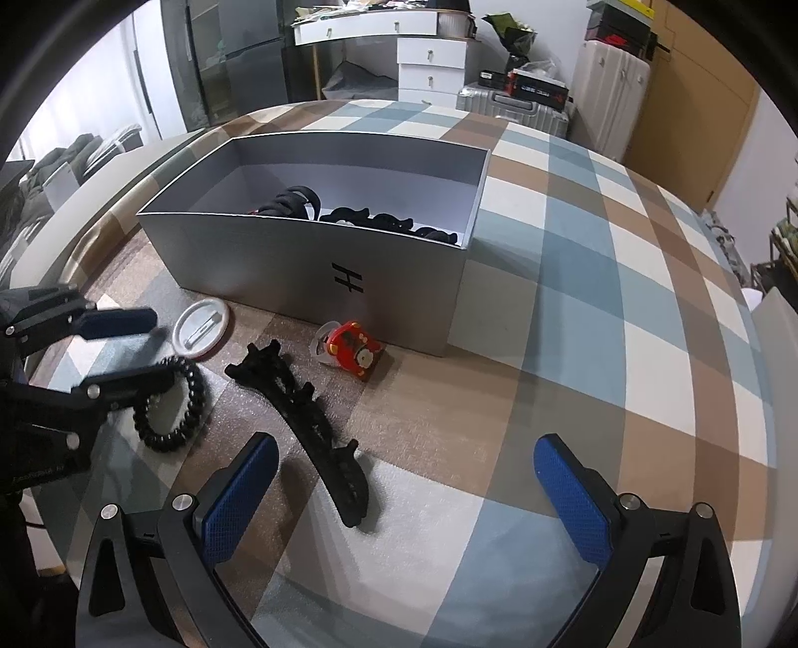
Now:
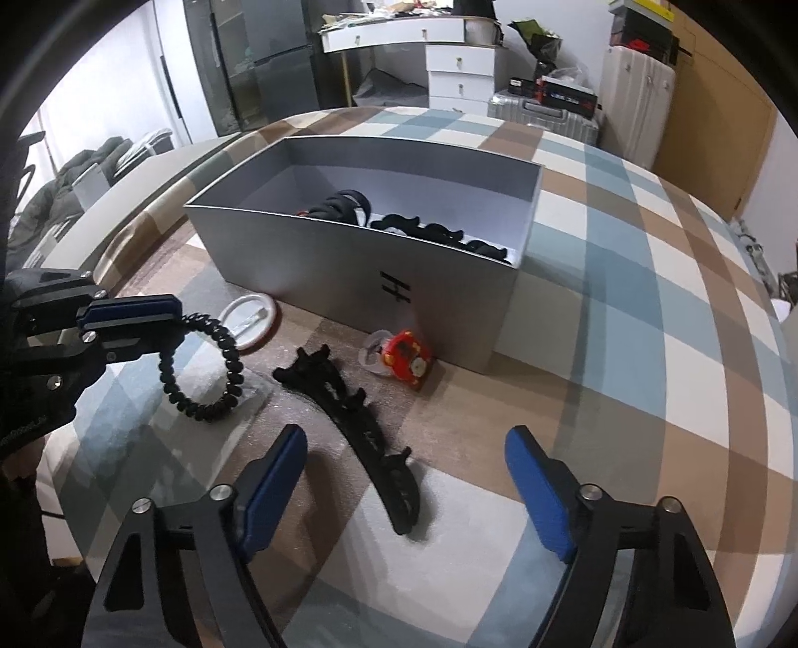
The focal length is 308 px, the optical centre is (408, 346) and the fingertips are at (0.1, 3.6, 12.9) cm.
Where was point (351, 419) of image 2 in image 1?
[299, 413]
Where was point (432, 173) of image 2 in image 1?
[384, 164]
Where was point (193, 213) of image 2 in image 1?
[145, 220]
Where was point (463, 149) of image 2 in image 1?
[420, 140]
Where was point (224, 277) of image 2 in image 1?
[178, 283]
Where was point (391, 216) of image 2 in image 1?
[340, 209]
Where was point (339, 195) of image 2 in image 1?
[289, 192]
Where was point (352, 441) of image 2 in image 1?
[300, 435]
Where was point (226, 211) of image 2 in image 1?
[177, 216]
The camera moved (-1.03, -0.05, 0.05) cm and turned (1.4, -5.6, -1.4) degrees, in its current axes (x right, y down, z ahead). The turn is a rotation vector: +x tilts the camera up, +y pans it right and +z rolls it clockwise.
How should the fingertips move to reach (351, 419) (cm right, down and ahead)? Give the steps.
Same point in image 1: (299, 413)
Lens distortion: too large to triangulate
Depth ≈ 12.0 cm
Right of the camera = (x - centre x) × depth / focal length = (351 - 408) × 12.0 / 308 = -2.2 cm
Down from the camera = (y - centre y) × depth / focal length = (419 - 346) × 12.0 / 308 = 2.8 cm
From the fingertips = (right, down, depth) - fingertips = (-2.2, 2.8, 12.0) - (0.1, 3.6, 12.9) = (-2.3, -0.8, -0.9) cm
Between the fingers? maybe
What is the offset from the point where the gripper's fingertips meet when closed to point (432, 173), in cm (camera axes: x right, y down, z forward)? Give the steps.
Same point in image 1: (384, 164)
Lens distortion: too large to triangulate
Depth ≈ 16.3 cm
Right of the camera ≈ 1.5 cm
Down from the camera ≈ -10.4 cm
From the fingertips = (right, down, depth) - fingertips = (1.5, -10.4, 16.3) - (0.1, 3.6, 12.9) = (1.4, -14.0, 3.4) cm
Between the fingers? no
